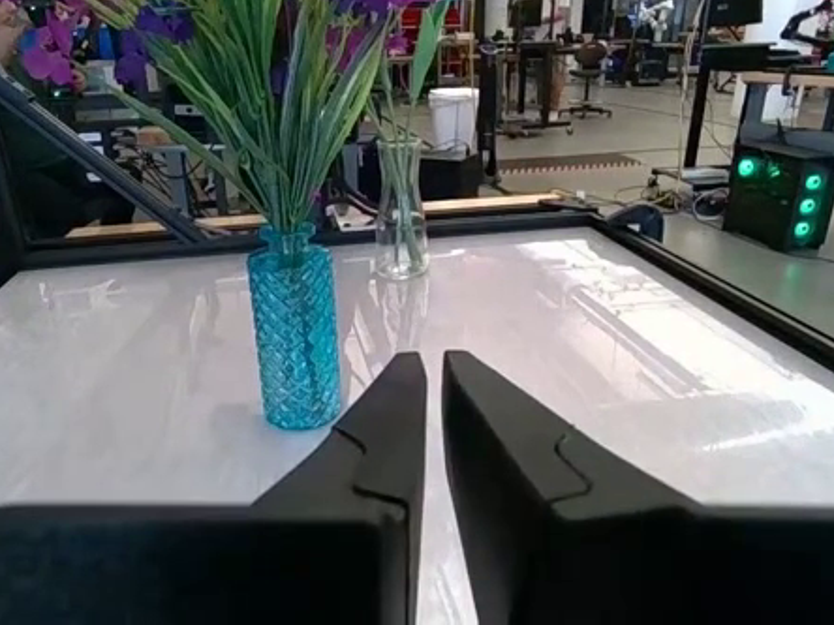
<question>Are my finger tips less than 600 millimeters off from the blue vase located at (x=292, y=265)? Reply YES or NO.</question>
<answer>YES</answer>
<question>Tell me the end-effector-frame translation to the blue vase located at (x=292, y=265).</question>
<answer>57 millimeters left / 66 millimeters down / 260 millimeters forward</answer>
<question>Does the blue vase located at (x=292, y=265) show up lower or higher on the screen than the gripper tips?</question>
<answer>higher</answer>
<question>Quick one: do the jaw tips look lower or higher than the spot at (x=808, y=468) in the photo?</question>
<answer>higher</answer>
